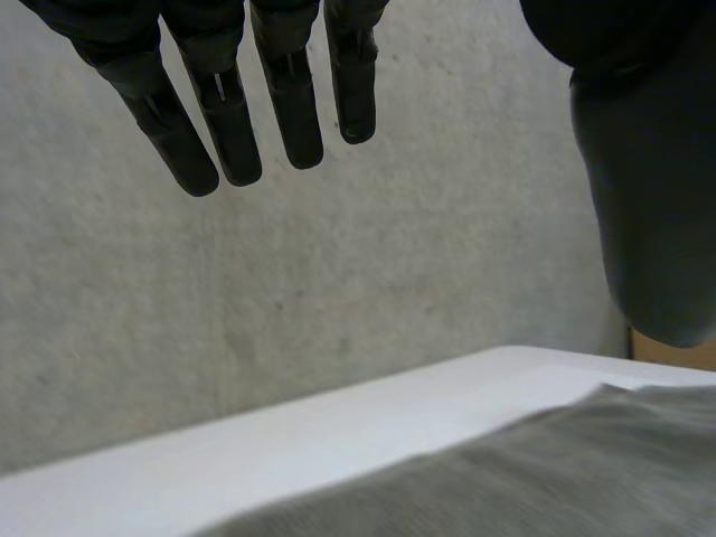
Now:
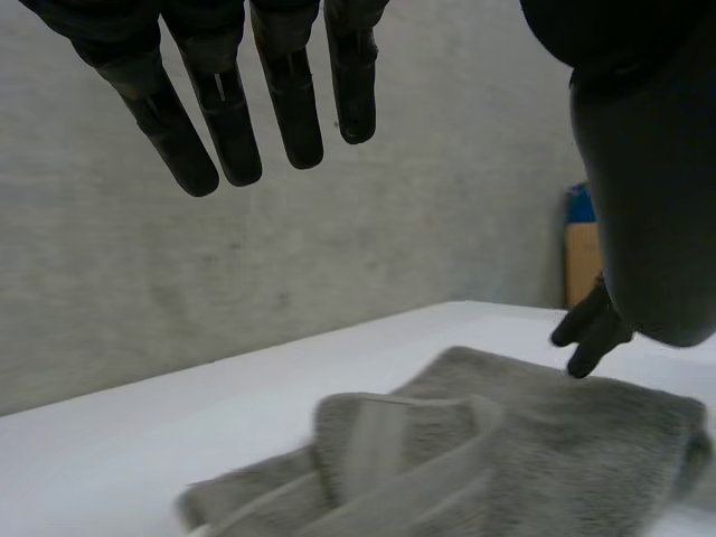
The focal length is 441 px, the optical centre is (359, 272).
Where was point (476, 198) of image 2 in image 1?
[532, 242]
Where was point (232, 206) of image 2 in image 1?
[298, 257]
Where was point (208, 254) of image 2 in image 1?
[276, 302]
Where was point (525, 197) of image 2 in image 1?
[583, 239]
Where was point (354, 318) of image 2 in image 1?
[411, 363]
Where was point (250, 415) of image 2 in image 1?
[319, 462]
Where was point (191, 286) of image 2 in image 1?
[260, 332]
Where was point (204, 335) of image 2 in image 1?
[270, 378]
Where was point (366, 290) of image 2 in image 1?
[423, 335]
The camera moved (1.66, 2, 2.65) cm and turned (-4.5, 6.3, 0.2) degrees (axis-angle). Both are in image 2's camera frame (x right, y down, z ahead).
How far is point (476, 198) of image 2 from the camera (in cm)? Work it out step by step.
Same point in image 1: (532, 242)
Lens distortion: small
With the camera's turn undone = (532, 242) rotated by (4.5, -6.3, -0.2) degrees = (479, 208)
Disparity in y = 208 - 198 = 10 px
Pixels from centre = 208 - 272 = -64 px
Depth = (focal length * move down - pixels from centre * move ahead) / disparity = (441 * 2 - (-64) * 2.65) / 10 = (882 - (-169.6)) / 10 = 1051.6 / 10 = 105.2 cm
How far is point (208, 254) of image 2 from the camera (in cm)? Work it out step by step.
Same point in image 1: (276, 302)
Lens distortion: small
With the camera's turn undone = (276, 302) rotated by (4.5, -6.3, -0.2) degrees = (225, 268)
Disparity in x = 225 - 208 = 17 px
Pixels from centre = 225 - 359 = -134 px
Depth = (focal length * move right - pixels from centre * move ahead) / disparity = (441 * 1.66 - (-134) * 2.65) / 17 = (732.06 - (-355.1)) / 17 = 1087.16 / 17 = 64.0 cm
